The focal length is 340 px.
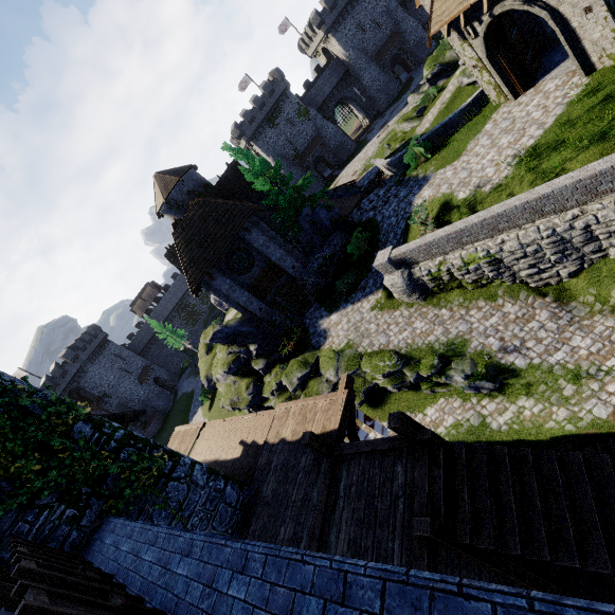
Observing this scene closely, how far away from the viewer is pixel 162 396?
179ft

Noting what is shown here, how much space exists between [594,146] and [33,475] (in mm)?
18534

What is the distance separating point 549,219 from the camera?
1197 cm

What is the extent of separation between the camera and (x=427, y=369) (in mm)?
15207

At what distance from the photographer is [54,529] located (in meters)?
8.21

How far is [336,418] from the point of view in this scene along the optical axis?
33.4ft

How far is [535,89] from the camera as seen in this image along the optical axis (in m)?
15.4

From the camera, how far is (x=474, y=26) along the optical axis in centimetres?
1465

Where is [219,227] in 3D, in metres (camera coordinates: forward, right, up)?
(22.08, -5.77, 5.27)

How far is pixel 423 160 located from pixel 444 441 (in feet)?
59.4

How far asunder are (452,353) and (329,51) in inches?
2503

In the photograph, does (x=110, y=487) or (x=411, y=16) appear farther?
(x=411, y=16)

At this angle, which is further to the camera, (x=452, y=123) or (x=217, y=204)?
(x=217, y=204)

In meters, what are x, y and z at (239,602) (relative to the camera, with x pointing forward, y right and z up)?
(3.28, -0.67, -2.89)

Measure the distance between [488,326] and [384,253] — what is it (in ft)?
19.4

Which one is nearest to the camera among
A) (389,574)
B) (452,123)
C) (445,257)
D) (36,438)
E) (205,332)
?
(389,574)

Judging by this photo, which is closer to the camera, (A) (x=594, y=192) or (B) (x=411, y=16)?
(A) (x=594, y=192)

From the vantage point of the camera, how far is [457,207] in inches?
607

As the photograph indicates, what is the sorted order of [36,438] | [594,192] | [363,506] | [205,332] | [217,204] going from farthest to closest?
1. [205,332]
2. [217,204]
3. [594,192]
4. [36,438]
5. [363,506]

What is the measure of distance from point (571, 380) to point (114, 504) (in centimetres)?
1453

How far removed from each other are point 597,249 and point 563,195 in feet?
7.51

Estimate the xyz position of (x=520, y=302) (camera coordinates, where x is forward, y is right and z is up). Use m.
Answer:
(14.25, 8.80, 0.22)

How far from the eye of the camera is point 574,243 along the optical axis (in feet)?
39.1
